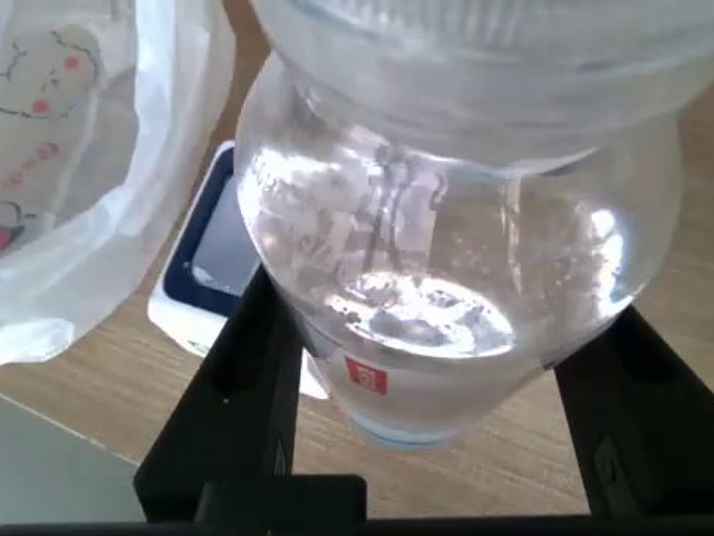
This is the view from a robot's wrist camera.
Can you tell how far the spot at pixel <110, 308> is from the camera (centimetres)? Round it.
Close to 29 cm.
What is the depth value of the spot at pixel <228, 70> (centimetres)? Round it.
It's about 32 cm away.
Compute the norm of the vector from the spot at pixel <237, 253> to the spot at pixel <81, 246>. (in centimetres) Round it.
Roughly 8 cm in a straight line.
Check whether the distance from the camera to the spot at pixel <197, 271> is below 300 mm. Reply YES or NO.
YES
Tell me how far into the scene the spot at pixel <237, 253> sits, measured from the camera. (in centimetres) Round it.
22 cm or so.
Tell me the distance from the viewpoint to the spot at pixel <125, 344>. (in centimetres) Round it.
That's 28 cm.
